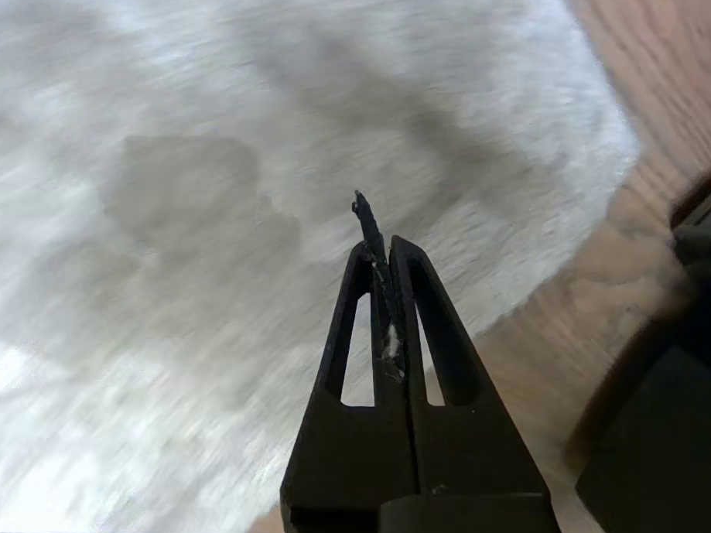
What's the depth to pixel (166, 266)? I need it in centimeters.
24.9 cm or so.
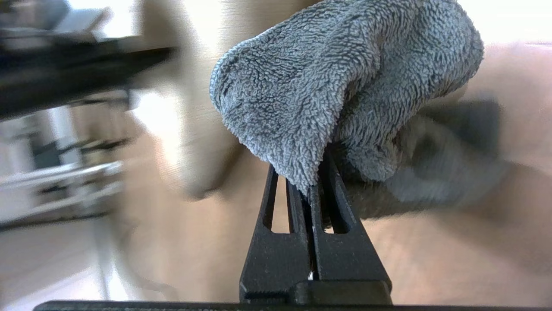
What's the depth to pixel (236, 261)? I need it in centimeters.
54.7 cm or so.
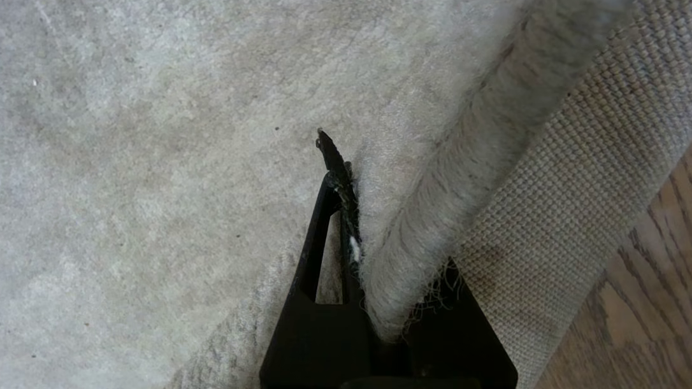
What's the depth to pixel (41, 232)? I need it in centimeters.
33.0 cm or so.
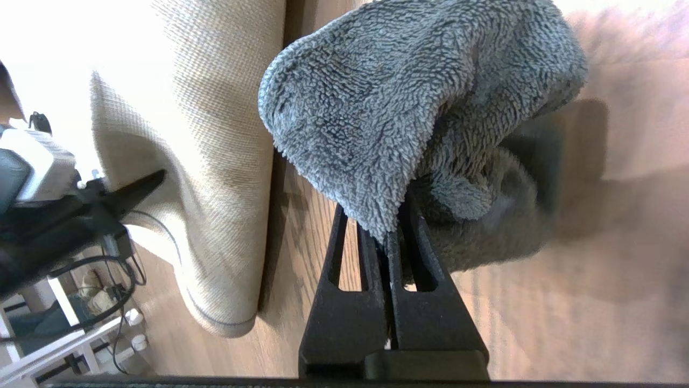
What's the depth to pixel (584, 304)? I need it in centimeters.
22.3 cm or so.
